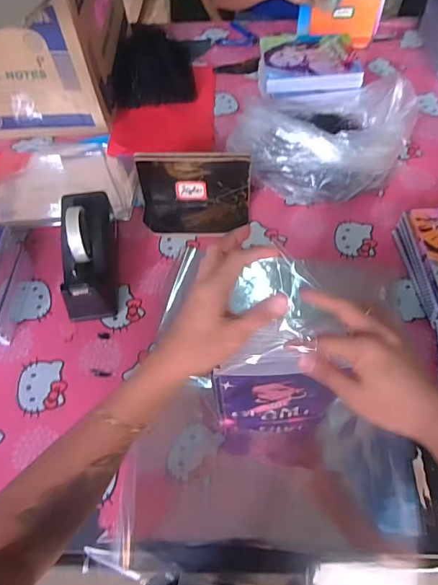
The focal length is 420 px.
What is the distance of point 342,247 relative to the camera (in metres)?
0.758

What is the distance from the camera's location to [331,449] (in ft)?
2.550

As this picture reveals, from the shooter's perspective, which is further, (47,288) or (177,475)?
(47,288)

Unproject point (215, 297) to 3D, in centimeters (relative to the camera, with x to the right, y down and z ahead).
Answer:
(-0.3, 0.4, 37.2)

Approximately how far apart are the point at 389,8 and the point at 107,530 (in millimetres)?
2543

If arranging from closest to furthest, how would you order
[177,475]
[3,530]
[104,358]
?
[3,530] < [177,475] < [104,358]

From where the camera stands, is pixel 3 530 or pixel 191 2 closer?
pixel 3 530

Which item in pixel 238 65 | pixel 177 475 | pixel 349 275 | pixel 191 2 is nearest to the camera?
pixel 177 475

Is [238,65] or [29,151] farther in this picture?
[238,65]

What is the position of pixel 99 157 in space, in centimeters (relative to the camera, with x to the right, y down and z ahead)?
(-25.8, -29.0, 90.8)

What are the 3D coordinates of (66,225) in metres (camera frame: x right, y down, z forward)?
(-0.235, -0.103, 0.650)

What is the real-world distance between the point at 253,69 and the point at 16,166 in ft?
2.005

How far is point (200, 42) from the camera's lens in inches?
43.30

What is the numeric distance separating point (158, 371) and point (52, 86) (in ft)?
2.353

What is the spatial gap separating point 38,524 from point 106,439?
0.267ft

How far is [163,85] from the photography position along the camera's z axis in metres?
0.966

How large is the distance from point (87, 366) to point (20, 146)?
576mm

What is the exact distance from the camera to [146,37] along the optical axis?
953 millimetres

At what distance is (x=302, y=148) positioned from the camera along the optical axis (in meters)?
0.721

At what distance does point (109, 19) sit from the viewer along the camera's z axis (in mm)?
964

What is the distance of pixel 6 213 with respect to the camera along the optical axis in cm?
103.5

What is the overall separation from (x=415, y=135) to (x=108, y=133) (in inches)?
26.30

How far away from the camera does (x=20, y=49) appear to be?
0.771 meters
